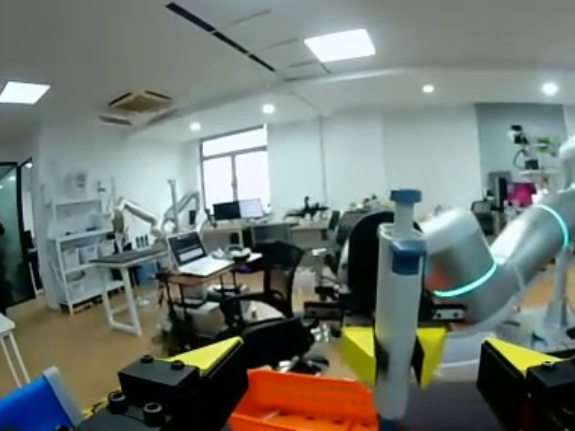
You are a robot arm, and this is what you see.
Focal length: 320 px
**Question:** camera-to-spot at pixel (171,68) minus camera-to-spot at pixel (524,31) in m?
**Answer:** 0.96

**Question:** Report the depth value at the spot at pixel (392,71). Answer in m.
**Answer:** 3.34

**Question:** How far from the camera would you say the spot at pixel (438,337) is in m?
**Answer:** 0.17

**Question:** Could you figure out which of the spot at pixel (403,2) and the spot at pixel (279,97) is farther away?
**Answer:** spot at pixel (279,97)

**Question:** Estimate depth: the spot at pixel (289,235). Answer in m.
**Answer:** 4.10

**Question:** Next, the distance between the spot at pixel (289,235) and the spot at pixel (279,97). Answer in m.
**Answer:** 1.87

